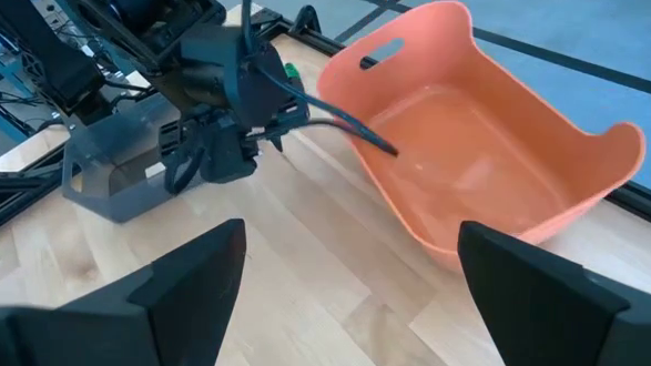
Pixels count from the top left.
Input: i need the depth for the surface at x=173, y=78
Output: Its depth is about 281 mm.
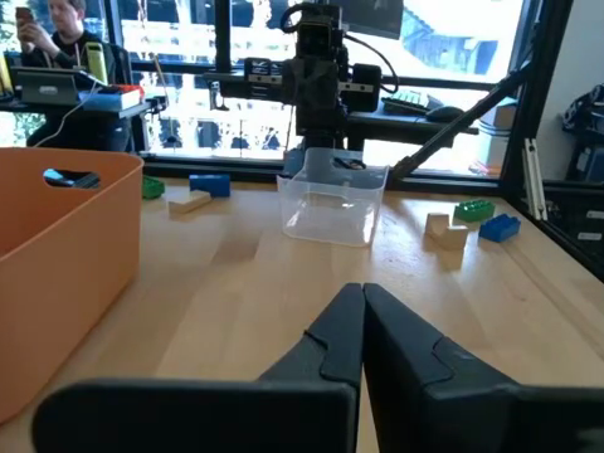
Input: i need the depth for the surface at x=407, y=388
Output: Its depth is about 62 mm.
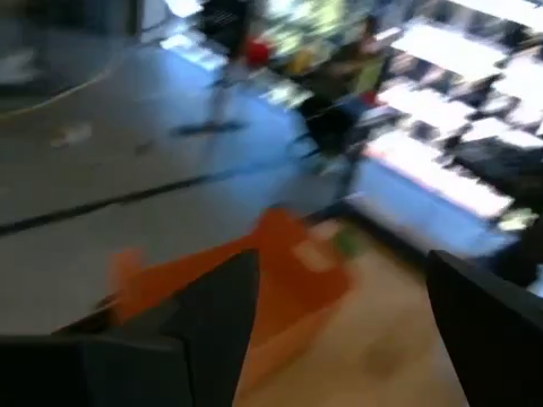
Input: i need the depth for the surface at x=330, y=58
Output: Its depth is about 2504 mm.
